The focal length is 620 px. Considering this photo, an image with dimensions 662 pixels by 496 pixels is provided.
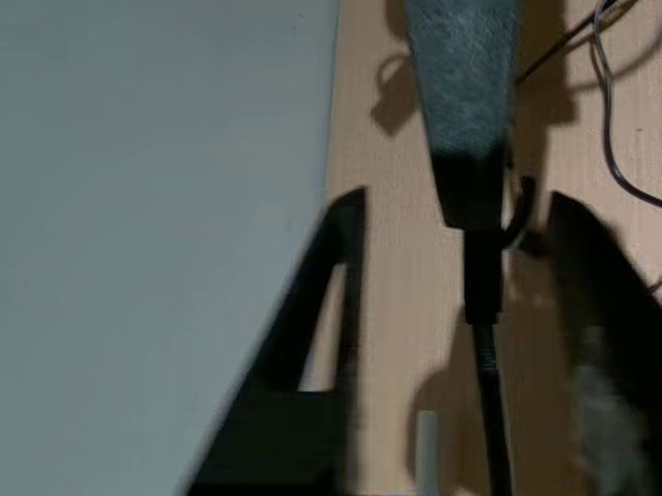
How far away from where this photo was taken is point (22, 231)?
35.3 centimetres

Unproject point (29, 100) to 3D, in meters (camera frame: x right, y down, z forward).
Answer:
(-0.166, -0.083, 0.360)

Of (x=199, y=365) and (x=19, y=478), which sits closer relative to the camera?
(x=19, y=478)

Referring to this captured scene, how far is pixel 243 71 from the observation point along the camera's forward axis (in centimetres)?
49.2

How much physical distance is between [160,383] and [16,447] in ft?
0.298

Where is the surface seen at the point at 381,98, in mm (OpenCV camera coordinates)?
(47, -135, 551)

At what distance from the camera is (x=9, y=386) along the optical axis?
34.5 centimetres

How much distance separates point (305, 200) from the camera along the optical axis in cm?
53.7

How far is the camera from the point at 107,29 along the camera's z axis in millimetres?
399

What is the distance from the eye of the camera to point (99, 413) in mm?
385

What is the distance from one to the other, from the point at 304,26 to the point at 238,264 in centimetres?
23.0

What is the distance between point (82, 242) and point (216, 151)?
0.125 m

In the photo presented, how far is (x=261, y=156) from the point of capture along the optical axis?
0.501m

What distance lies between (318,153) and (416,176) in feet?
0.326

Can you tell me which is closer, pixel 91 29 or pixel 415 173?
pixel 91 29

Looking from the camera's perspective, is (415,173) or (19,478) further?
(415,173)

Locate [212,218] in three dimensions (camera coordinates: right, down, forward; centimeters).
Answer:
(-8.5, -2.2, 45.8)

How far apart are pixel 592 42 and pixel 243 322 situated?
0.329 m

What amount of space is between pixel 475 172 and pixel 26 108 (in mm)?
317

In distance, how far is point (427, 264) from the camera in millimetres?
479

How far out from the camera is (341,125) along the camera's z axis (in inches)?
22.83
